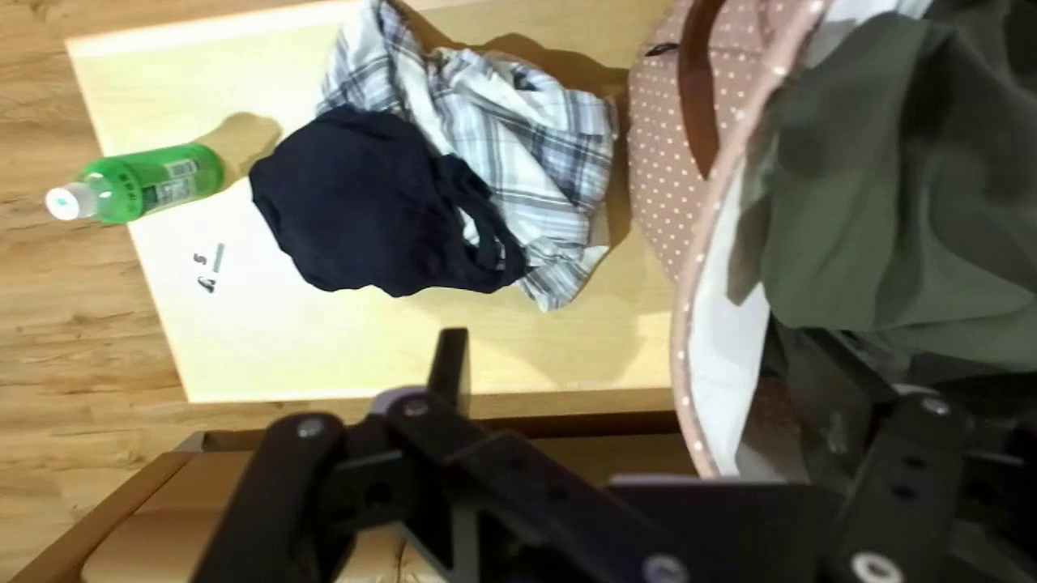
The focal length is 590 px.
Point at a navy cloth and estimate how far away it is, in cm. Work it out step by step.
Position in the image: (356, 202)
Endpoints: (322, 114), (425, 288)
Size in pixels = √((425 − 322)² + (288 − 114)²) = 202 px
Actual size ≈ 22.2 cm
Distance = focal length × actual size / size in pixels = 590 × 22.2 / 202 = 64.8 cm
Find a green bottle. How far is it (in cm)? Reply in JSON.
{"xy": [153, 185], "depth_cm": 61.3}
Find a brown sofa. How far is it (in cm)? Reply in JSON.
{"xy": [153, 527], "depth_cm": 107.1}
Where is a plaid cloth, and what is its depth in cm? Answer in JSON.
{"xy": [527, 146], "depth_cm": 60.8}
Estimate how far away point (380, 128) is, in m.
0.629
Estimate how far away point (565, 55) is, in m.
0.638
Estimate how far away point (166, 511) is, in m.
1.115
